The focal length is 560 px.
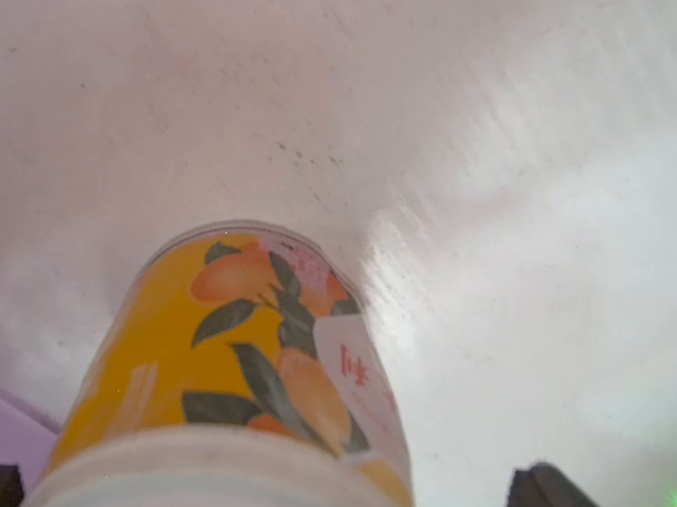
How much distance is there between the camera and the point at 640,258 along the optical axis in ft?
0.486

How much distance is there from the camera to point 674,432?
17.4cm

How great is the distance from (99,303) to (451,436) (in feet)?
0.341

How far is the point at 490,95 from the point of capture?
0.416 ft

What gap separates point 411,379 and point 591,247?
0.056m

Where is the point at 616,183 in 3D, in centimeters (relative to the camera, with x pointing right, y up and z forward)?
(6.4, 1.6, 13.8)

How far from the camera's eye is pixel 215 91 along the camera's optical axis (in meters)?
0.121

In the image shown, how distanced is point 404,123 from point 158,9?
2.35 inches

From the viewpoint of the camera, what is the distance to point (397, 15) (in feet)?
0.384

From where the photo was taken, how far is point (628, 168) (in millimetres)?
137

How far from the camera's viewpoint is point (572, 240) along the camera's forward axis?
0.144 m

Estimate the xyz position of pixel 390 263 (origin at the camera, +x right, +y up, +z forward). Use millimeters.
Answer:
(12, -2, 144)

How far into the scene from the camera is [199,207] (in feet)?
0.437

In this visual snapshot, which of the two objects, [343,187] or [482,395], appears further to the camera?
[482,395]

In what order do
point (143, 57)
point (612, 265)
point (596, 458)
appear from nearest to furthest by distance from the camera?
point (143, 57)
point (612, 265)
point (596, 458)

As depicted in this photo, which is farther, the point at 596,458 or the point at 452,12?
the point at 596,458

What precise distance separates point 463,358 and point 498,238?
0.034m
